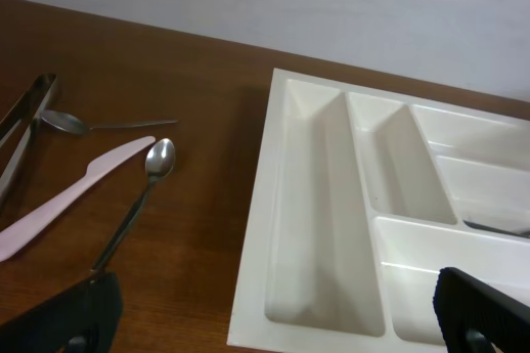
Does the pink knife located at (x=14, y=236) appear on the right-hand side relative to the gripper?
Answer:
no
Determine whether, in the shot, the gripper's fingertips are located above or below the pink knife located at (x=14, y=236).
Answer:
below
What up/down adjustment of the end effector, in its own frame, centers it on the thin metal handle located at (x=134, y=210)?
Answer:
8 centimeters down
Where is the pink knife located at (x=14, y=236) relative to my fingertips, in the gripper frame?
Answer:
19 centimeters left, 7 centimeters down, 12 centimeters forward
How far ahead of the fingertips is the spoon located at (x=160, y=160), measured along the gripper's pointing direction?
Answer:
21 centimeters
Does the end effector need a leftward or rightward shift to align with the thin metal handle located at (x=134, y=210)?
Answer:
left
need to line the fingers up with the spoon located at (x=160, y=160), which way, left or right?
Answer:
left
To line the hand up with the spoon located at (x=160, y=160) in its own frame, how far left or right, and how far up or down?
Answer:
11 centimeters left, 6 centimeters down
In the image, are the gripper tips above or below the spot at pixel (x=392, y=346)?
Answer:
above
